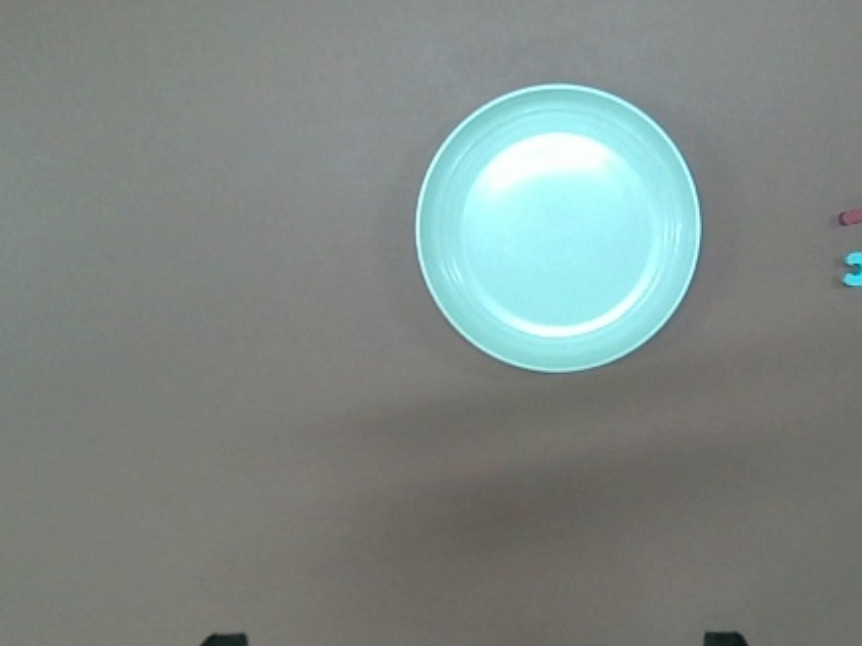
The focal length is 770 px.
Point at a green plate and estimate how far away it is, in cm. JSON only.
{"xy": [557, 216], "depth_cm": 54.8}
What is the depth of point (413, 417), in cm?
58.3
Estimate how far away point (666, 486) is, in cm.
59.2
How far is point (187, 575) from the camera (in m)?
0.608
